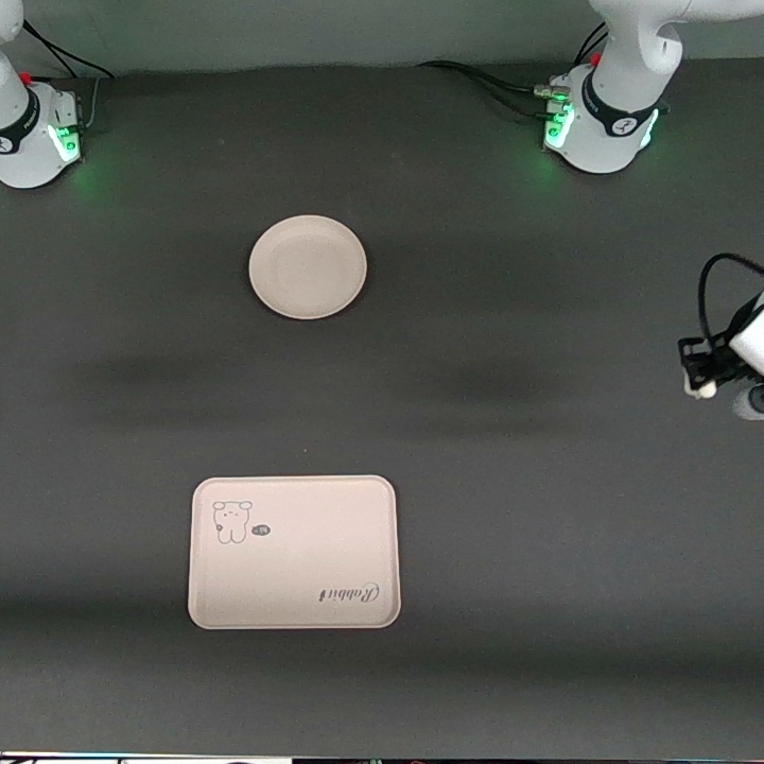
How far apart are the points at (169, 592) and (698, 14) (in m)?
1.078
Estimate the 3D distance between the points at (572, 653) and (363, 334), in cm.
55.8
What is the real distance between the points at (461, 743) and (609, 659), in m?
0.234
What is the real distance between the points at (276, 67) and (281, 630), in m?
1.017
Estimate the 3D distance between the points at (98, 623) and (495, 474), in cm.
62.4
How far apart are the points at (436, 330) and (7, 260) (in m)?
0.753
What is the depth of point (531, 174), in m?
1.232
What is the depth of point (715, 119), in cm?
125.7
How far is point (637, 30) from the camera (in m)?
0.963
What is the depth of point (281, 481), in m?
1.054
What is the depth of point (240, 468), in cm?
107.1
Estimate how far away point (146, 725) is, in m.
0.950
